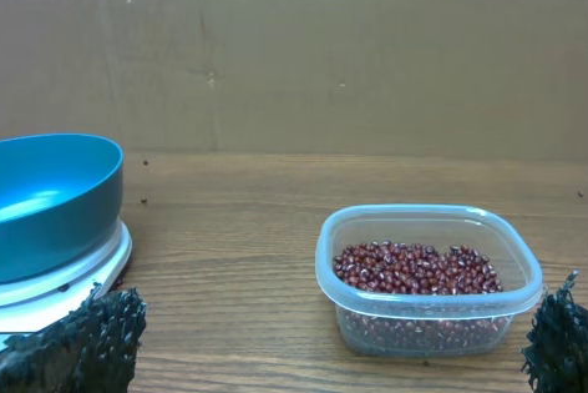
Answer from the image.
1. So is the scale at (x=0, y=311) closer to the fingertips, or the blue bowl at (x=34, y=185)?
The scale.
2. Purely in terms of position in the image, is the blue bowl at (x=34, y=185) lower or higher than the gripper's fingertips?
Higher.
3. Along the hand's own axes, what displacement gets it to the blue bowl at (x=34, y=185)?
0.306 m to the left, 0.110 m down and 0.278 m forward.
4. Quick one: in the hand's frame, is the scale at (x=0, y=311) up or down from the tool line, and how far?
0.149 m down.
